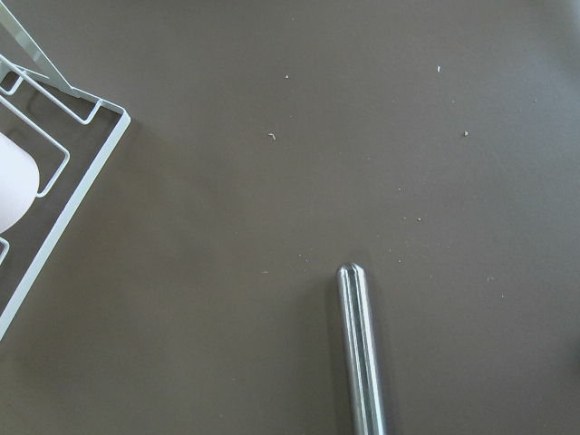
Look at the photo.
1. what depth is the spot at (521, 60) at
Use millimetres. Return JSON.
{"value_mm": 413}
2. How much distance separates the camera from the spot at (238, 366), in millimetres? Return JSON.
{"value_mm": 324}
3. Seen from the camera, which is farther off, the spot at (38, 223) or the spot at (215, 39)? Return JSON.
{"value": "spot at (215, 39)"}
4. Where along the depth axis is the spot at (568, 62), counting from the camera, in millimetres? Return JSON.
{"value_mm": 414}
